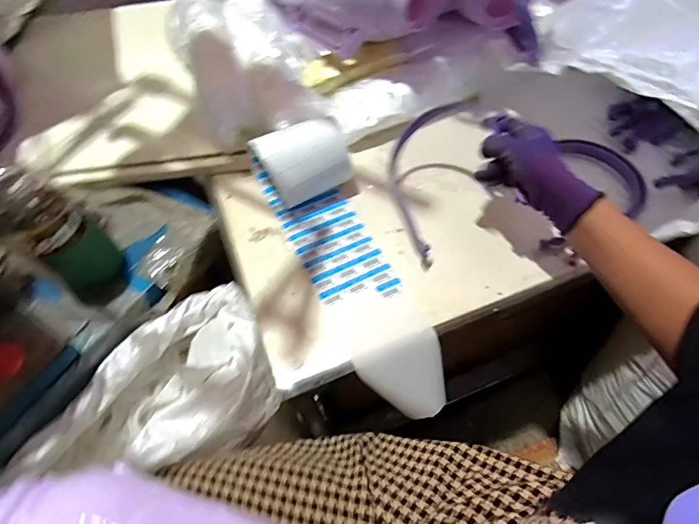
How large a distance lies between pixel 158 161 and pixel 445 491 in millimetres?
638

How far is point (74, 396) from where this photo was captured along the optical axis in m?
0.576

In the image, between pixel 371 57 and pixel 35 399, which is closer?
pixel 35 399

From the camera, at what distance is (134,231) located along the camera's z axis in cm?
66.4

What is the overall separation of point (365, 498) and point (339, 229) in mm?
345

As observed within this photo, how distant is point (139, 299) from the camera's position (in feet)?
2.022

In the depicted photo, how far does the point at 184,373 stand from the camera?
0.567 m

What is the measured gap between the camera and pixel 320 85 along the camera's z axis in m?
0.731

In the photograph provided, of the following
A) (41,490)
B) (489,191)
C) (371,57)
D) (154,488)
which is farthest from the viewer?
(371,57)

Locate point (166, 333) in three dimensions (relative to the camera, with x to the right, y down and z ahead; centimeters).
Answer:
(-26.7, 10.5, 63.6)

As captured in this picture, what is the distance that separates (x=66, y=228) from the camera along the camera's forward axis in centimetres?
53.2

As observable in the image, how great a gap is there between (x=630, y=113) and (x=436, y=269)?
46.8 centimetres

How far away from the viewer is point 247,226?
0.646m

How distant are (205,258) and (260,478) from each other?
1.109 ft

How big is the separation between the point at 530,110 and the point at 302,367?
2.263ft

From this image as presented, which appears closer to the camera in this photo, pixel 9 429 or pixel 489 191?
pixel 9 429

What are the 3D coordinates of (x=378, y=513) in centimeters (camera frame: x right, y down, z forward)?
(3.0, 25.9, 44.8)

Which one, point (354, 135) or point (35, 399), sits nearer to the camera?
point (35, 399)

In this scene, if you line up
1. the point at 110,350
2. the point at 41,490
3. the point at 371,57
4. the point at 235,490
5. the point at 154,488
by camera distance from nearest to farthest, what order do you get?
the point at 41,490, the point at 154,488, the point at 235,490, the point at 110,350, the point at 371,57

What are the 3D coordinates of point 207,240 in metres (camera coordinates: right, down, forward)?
(-0.219, -0.033, 0.673)

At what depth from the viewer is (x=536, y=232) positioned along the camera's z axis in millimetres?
601

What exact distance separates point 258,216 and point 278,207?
3.4 centimetres

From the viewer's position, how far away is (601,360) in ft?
3.395
